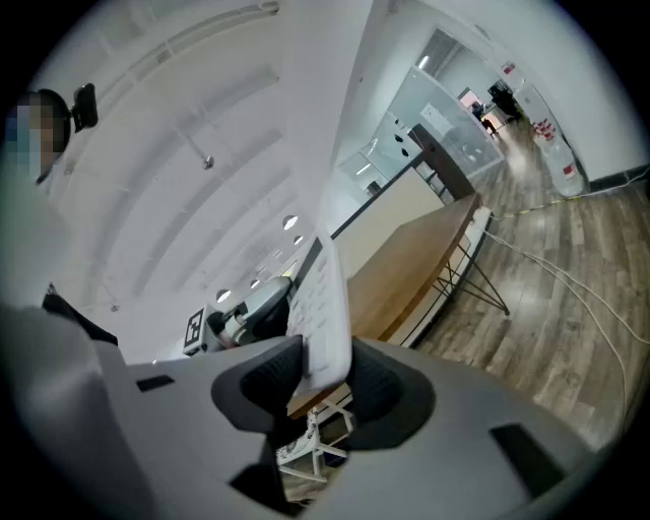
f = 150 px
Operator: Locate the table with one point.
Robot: (406, 269)
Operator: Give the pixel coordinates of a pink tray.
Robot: pink tray not visible
